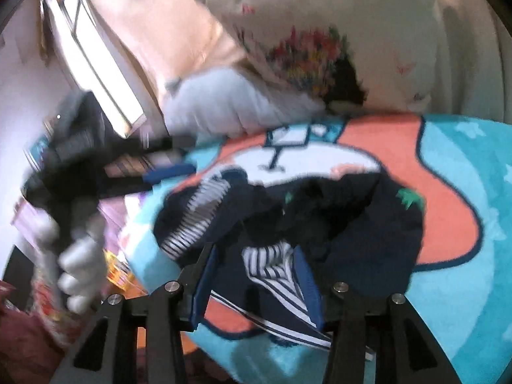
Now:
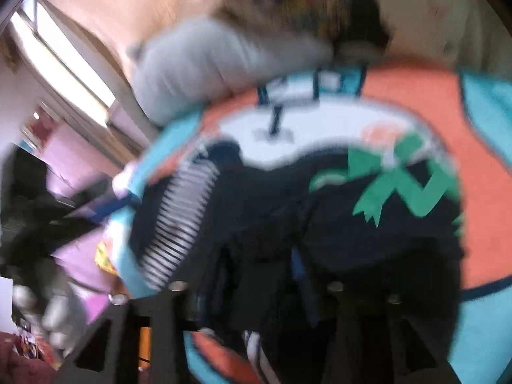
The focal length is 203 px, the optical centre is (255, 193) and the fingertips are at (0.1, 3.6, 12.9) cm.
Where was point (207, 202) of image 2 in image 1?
[220, 205]
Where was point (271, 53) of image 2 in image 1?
[278, 105]
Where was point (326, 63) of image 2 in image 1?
[318, 117]
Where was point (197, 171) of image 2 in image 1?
[214, 184]
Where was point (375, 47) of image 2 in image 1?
[355, 104]
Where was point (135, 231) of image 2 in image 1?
[161, 219]
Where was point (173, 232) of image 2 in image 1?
[192, 223]
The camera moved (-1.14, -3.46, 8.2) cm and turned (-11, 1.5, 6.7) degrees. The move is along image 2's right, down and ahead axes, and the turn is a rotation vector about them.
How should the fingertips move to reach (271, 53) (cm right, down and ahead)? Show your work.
Match in image 1: (278, 105)
Lens distortion: too large to triangulate
Estimated depth ≈ 23.8 cm
Right of the camera ≈ 2.3 cm
Down from the camera ≈ -19.9 cm
From the fingertips = (right, down, depth) - fingertips = (2.3, -19.9, 23.8) - (0.1, 3.6, 12.9) = (2.2, -23.5, 10.9) cm
Is that point where the fingertips would close? no
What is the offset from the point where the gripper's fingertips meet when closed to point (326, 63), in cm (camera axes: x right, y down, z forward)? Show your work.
Match in image 1: (318, 117)
Lens distortion: too large to triangulate
Estimated depth ≈ 23.1 cm
Right of the camera ≈ 10.0 cm
Down from the camera ≈ -18.3 cm
From the fingertips = (right, down, depth) - fingertips = (10.0, -18.3, 23.1) - (0.1, 3.6, 12.9) = (9.9, -21.9, 10.2) cm
Is that point where the fingertips would close? no
